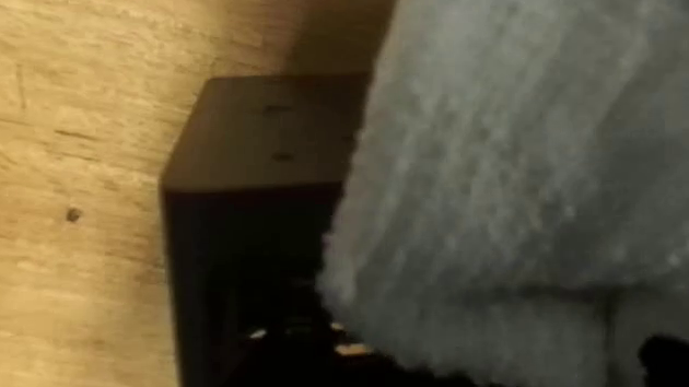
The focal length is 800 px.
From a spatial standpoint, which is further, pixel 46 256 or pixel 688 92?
pixel 46 256

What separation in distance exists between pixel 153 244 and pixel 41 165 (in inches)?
1.54

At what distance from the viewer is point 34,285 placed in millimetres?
252

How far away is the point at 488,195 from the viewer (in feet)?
0.361

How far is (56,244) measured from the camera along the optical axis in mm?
250

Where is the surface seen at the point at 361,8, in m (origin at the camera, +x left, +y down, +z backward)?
(-0.005, -0.055, -0.241)

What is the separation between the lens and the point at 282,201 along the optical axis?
0.395 ft

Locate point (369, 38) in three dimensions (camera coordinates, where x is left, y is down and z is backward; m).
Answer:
(-0.008, -0.047, -0.244)

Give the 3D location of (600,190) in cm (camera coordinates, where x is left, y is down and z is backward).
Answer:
(-3.7, 0.0, -11.2)

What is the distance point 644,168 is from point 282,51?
0.491 ft

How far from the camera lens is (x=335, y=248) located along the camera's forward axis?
0.115 metres

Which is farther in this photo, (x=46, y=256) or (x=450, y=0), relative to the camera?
(x=46, y=256)

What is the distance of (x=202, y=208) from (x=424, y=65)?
0.127ft

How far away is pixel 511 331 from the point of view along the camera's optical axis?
0.373 feet

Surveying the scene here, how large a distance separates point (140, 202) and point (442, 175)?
6.26 inches

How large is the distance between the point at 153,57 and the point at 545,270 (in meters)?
0.158

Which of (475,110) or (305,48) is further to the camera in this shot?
(305,48)

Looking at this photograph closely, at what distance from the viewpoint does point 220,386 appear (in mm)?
118

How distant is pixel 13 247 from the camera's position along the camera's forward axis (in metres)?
0.249

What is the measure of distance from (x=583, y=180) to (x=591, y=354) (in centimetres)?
2.7

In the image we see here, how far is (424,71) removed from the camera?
107mm
